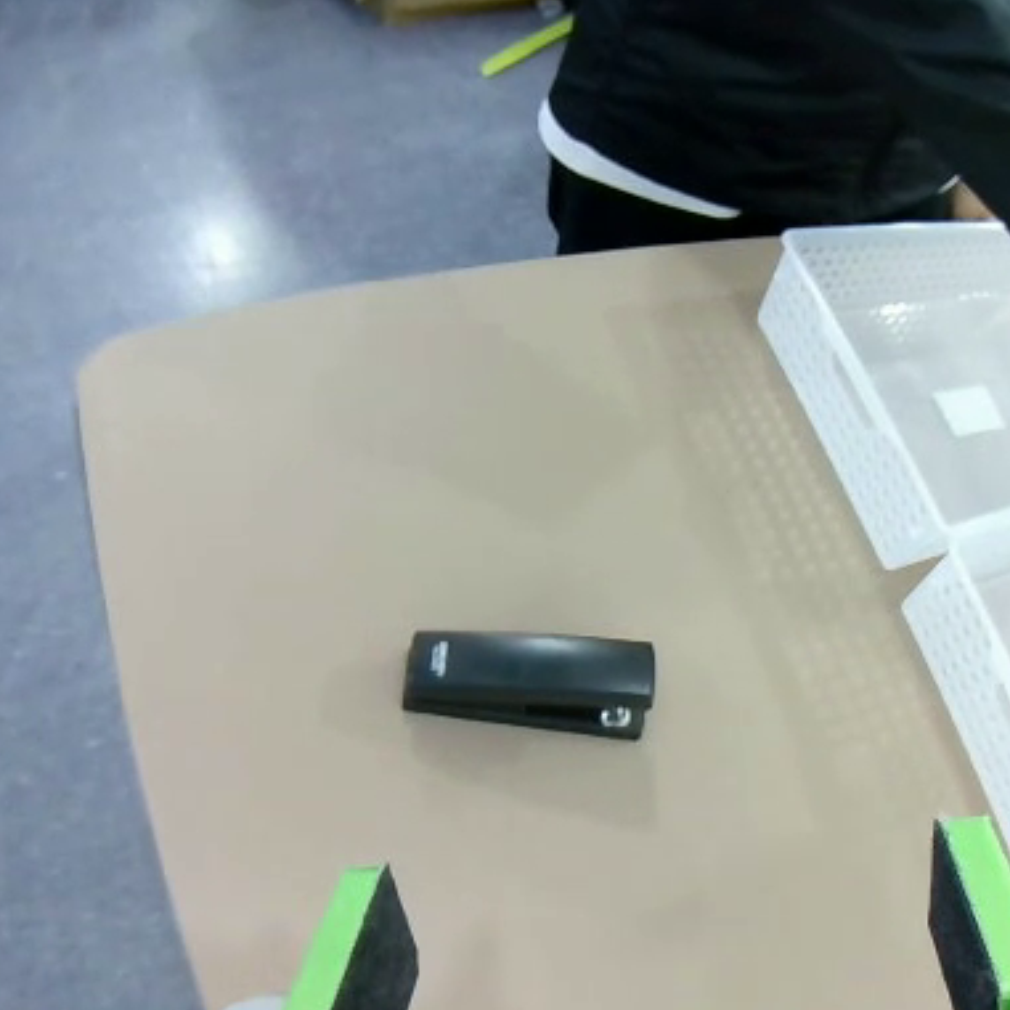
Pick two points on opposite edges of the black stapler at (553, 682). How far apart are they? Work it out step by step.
Actual size: about 11.2 cm
Edge pixels: (407, 668), (653, 693)
Apparent size = sqrt((653 - 407)^2 + (693 - 668)^2) = 247 px
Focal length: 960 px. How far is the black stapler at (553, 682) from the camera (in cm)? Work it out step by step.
Distance = focal length * actual size / apparent size = 960 * 11.2 / 247 = 43.5 cm
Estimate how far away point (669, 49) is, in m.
0.599
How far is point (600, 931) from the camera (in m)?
0.438
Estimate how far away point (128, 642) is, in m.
0.436
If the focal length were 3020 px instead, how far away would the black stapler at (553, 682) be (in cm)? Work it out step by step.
Distance = focal length * actual size / apparent size = 3020 * 11.2 / 247 = 136.9 cm
